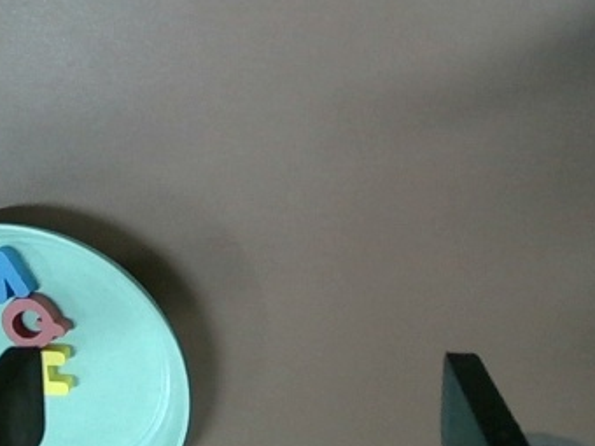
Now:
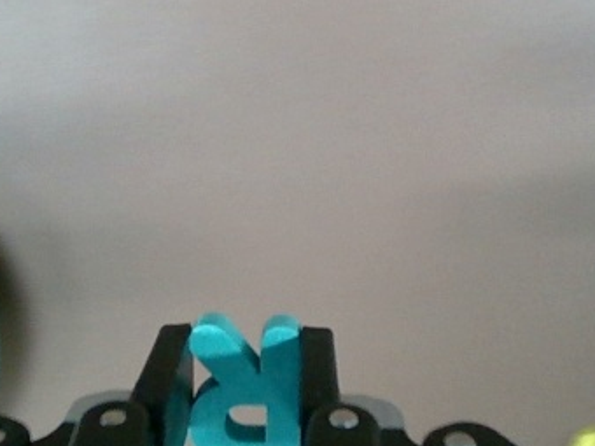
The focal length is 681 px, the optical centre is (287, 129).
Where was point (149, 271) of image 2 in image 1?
[325, 240]
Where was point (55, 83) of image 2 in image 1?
[179, 70]
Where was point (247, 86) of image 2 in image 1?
[388, 20]
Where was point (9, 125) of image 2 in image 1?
[142, 126]
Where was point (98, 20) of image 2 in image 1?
out of view
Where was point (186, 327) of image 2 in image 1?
on the gripper
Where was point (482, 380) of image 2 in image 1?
out of view
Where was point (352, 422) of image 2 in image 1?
on the gripper
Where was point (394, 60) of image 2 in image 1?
out of view
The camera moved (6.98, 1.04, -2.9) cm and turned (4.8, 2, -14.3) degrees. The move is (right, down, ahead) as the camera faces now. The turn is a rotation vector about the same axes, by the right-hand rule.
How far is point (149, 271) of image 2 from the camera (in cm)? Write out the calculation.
Same point in image 1: (325, 240)
Lens distortion: small
Corrected for the turn = (325, 240) rotated by (-4.8, -2, 14.3) degrees = (266, 302)
Shift in x = 266 - 149 = 117 px
Pixels from centre = 266 - 287 = -21 px
Depth = (focal length × move right - pixels from centre × move ahead) / shift = (681 × 6.98 - (-21) × (-2.9)) / 117 = (4753.38 - 60.9) / 117 = 4692.48 / 117 = 40.1 cm
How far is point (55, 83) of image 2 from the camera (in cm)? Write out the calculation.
Same point in image 1: (179, 70)
Lens distortion: small
Corrected for the turn = (179, 70) rotated by (-4.8, -2, 14.3) degrees = (166, 99)
Shift in x = 166 - 55 = 111 px
Pixels from centre = 166 - 287 = -121 px
Depth = (focal length × move right - pixels from centre × move ahead) / shift = (681 × 6.98 - (-121) × (-2.9)) / 111 = (4753.38 - 350.9) / 111 = 4402.48 / 111 = 39.7 cm
